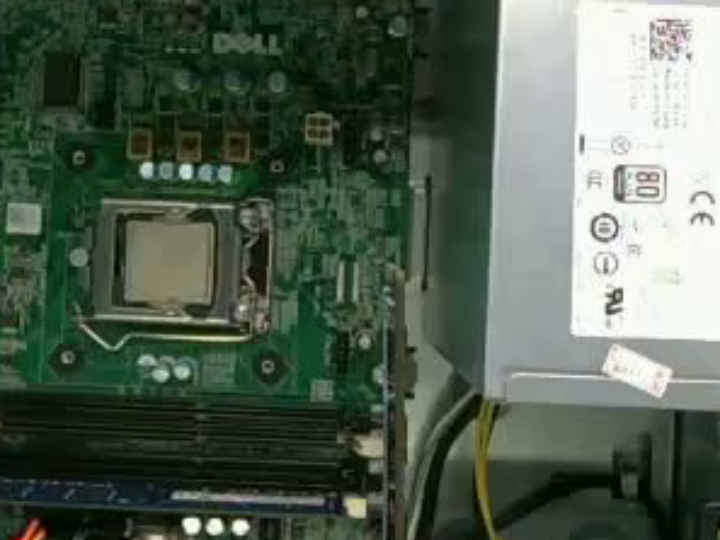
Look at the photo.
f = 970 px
3D distance between the spot at (340, 342) and the spot at (93, 71) ... 13.8 centimeters.
the spot at (250, 209) depth (from camera) ... 35.9 centimeters.
the spot at (93, 71) distance to camera ... 35.7 centimeters.
depth reading for the spot at (326, 71) ... 36.1 centimeters.
the spot at (408, 451) distance to camera ... 37.1 centimeters.
